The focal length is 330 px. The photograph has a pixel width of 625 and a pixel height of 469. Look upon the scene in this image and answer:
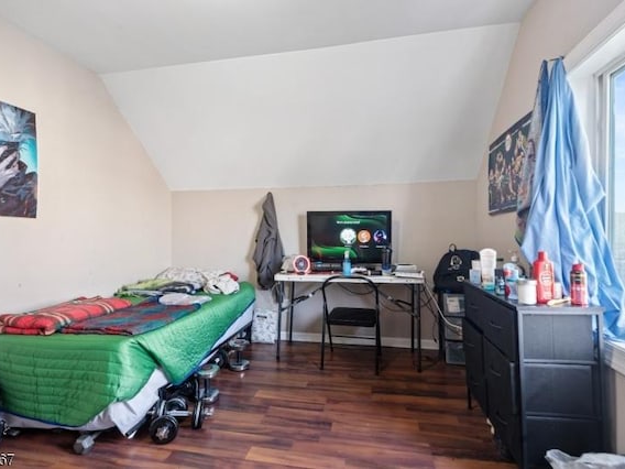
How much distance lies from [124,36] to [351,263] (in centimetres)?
265

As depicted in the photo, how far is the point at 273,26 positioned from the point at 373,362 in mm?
2771

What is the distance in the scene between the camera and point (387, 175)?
342cm

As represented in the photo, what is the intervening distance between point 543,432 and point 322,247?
233 cm

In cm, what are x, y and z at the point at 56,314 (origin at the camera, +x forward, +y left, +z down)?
(202, 157, 49)

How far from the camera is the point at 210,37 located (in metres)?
2.40

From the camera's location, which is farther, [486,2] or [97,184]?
[97,184]

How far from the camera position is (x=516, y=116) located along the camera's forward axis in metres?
2.35

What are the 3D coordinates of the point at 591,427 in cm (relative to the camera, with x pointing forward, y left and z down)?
(139, -114, 79)

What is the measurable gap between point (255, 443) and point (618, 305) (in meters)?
1.87

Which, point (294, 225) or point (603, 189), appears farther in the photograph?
point (294, 225)

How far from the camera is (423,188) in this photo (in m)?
3.43

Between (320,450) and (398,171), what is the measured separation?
2.54m

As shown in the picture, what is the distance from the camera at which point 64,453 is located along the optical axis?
173 centimetres

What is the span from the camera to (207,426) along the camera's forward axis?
6.50 feet

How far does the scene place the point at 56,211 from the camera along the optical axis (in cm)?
249

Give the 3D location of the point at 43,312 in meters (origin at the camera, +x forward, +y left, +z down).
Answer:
(2.09, 1.70, 0.49)

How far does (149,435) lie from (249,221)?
7.46 ft

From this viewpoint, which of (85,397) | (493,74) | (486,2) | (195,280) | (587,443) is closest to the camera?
(587,443)

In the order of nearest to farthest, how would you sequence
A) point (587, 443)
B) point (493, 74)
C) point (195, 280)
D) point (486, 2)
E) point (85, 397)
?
point (587, 443), point (85, 397), point (486, 2), point (493, 74), point (195, 280)

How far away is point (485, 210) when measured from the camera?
3001mm

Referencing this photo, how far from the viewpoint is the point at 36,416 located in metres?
1.76
